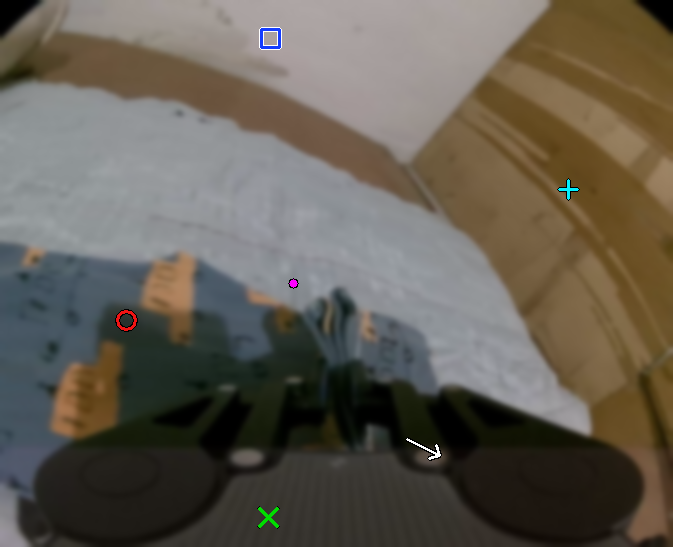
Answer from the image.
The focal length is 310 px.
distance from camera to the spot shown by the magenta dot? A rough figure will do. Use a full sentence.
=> The spot shown by the magenta dot appears at a camera distance of 13 inches.
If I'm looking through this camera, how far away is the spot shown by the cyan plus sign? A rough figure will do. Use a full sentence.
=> The image puts the spot shown by the cyan plus sign at a depth of 30 inches.
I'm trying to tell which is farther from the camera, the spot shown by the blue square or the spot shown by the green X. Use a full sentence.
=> Given the spot shown by the blue square and the spot shown by the green X, the farther one from the lens is the spot shown by the blue square.
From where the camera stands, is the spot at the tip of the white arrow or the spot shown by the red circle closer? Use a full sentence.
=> From the camera's viewpoint, the closer of the spot at the tip of the white arrow and the spot shown by the red circle is the spot at the tip of the white arrow.
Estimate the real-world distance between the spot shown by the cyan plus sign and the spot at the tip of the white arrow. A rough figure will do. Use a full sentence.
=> The distance from the spot shown by the cyan plus sign to the spot at the tip of the white arrow is 42 inches.
